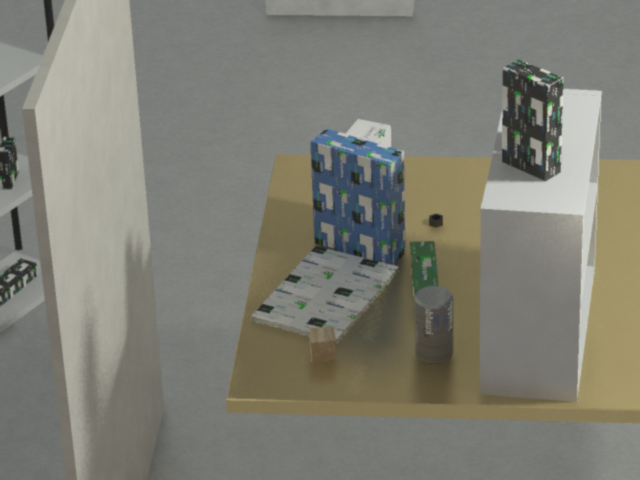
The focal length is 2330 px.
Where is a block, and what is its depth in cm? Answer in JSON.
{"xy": [322, 344], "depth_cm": 396.9}
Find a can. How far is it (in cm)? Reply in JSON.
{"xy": [433, 324], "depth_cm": 392.3}
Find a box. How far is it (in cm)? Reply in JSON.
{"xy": [532, 119], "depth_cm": 372.1}
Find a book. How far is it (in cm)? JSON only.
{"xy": [325, 293], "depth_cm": 414.6}
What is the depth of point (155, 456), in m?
4.82
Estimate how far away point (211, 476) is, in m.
4.75
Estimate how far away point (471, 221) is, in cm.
435.0
